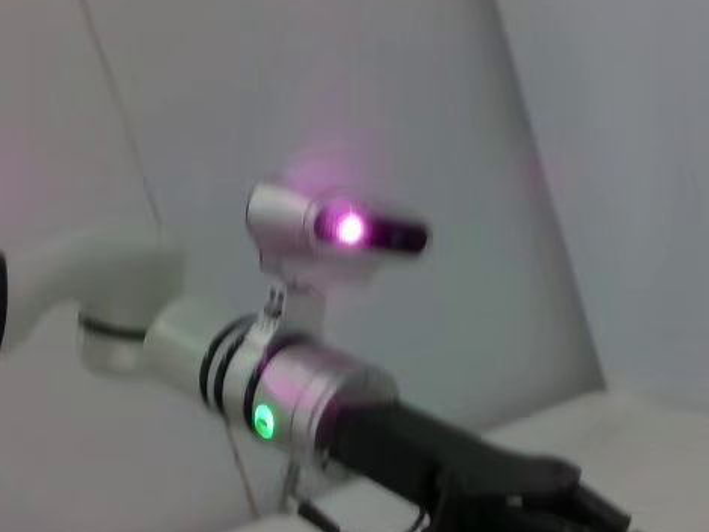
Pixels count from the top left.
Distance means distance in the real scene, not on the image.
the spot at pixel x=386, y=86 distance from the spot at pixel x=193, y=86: 17.6 cm
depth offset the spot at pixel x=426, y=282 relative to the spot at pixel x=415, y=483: 44.6 cm
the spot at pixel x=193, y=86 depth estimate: 79.5 cm
